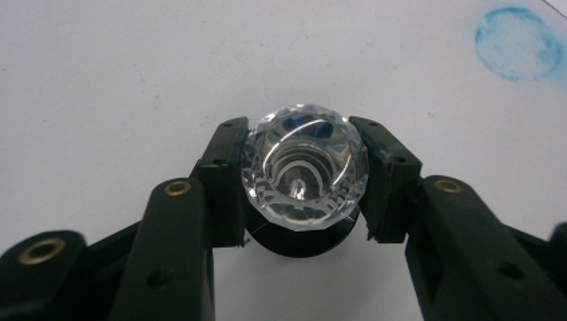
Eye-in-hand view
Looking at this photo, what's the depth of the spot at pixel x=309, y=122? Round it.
roughly 4 inches
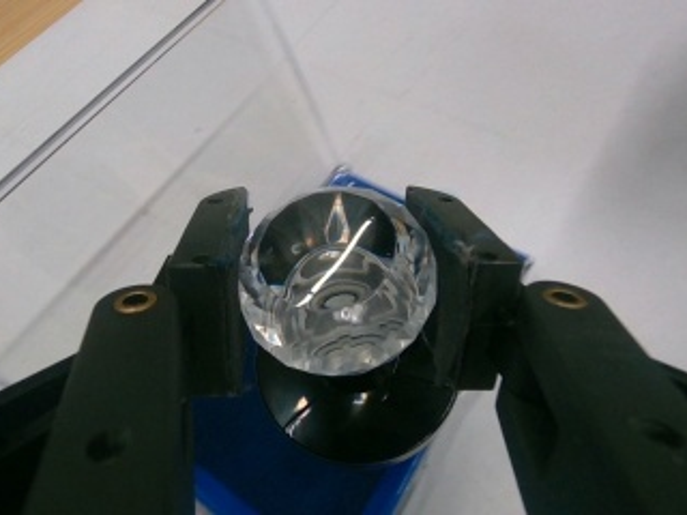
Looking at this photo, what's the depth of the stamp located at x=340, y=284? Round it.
roughly 4 inches
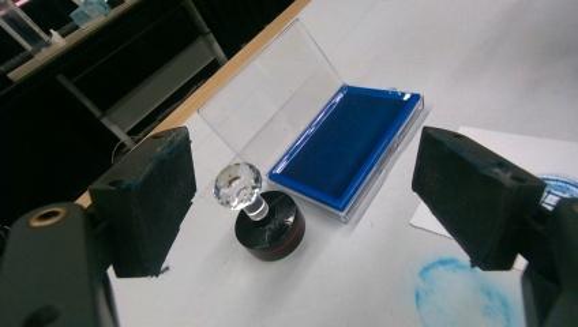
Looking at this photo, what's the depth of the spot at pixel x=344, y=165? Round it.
roughly 10 inches
